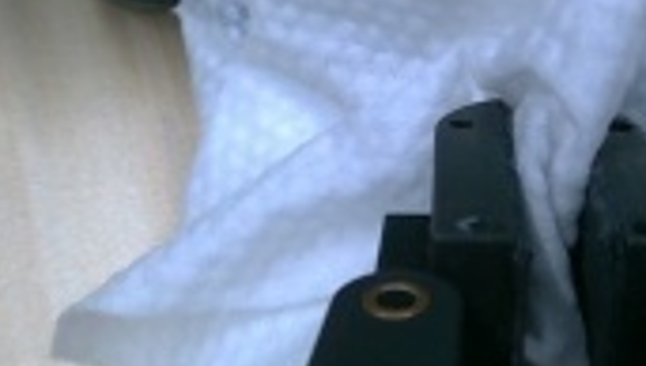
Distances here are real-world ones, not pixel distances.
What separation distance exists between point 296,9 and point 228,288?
37 mm

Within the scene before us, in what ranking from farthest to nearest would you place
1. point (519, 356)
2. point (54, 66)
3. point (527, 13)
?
point (54, 66) → point (527, 13) → point (519, 356)

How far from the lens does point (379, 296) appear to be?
0.07 m

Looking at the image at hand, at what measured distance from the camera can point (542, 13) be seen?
0.09 m

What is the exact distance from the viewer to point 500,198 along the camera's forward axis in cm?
7.5

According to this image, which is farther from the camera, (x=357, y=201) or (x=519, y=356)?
(x=357, y=201)

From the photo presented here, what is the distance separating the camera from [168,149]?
15.4 cm

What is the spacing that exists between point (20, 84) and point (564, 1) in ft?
0.37

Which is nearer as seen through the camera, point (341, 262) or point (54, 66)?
point (341, 262)

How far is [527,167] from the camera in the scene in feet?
0.28

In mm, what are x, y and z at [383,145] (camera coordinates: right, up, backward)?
(7, 4, -97)

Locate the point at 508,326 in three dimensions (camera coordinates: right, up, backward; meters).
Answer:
(0.016, -0.012, -0.071)

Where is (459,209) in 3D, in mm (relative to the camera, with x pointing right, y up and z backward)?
(12, -2, -74)

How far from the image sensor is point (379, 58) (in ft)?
0.34

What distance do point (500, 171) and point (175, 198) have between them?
81 mm

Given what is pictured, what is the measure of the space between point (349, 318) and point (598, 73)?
0.133 feet

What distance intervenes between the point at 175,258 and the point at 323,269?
0.056ft

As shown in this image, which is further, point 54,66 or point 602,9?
point 54,66

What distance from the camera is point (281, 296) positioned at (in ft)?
0.32

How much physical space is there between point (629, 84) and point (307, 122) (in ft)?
0.13

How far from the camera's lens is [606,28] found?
0.281 ft

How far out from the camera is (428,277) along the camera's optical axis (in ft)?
0.23

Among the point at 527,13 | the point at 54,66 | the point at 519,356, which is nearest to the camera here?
the point at 519,356
